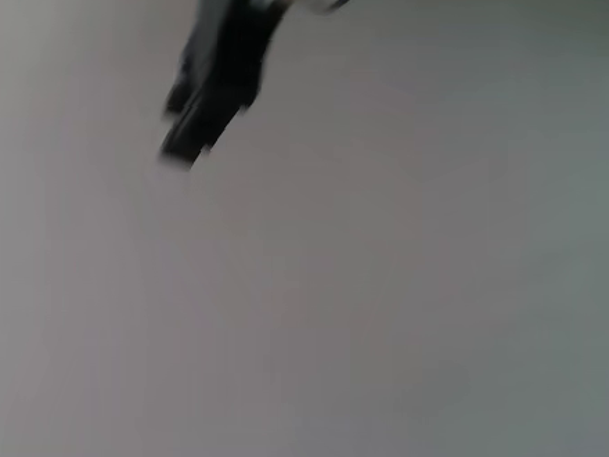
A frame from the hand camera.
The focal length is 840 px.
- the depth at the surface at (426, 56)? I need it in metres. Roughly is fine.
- 0.57 m.
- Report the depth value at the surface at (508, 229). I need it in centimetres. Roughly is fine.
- 54 cm.
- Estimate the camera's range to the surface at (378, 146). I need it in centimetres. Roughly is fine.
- 56 cm.
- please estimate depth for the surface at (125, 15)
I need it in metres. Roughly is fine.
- 0.59 m.
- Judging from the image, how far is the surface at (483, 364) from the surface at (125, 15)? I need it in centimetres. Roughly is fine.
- 34 cm.
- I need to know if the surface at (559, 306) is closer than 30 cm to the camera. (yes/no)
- No.
